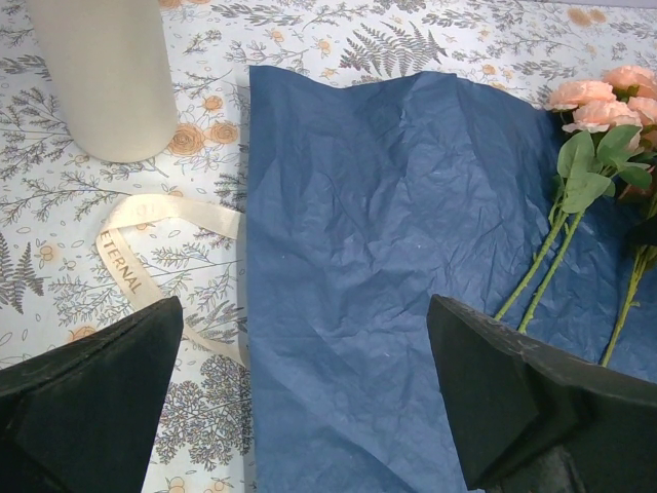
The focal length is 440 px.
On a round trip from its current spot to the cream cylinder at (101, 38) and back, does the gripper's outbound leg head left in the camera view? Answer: Yes
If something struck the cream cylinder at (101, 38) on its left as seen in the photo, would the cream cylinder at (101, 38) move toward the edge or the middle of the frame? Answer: The middle
